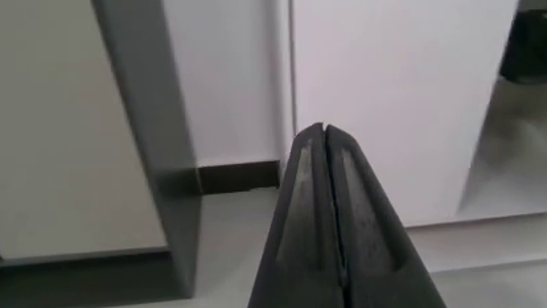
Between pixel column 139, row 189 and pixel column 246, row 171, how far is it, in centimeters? Around 32.0 cm.
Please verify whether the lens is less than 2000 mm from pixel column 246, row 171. Yes.
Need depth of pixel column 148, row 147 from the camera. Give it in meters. Around 0.554 m.
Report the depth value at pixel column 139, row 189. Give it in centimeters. Around 57.7 cm.
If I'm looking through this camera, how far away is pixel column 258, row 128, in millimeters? Around 831 mm.
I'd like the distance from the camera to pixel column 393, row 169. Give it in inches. Around 23.2 in.
